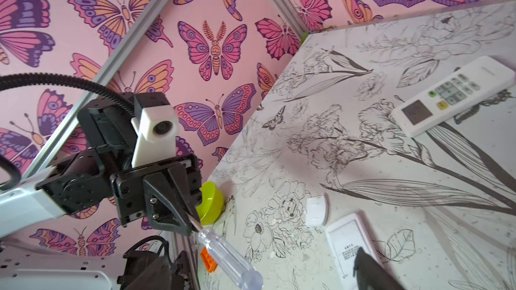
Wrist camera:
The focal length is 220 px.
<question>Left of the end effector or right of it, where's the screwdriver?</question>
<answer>left</answer>
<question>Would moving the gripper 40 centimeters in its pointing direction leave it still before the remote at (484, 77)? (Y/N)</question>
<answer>N</answer>
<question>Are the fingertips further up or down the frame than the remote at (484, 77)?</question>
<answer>down</answer>
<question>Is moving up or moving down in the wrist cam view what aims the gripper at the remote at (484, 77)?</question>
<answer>up</answer>
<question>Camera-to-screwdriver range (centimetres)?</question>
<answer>16.3 centimeters</answer>
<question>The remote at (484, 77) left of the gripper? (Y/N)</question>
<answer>N</answer>
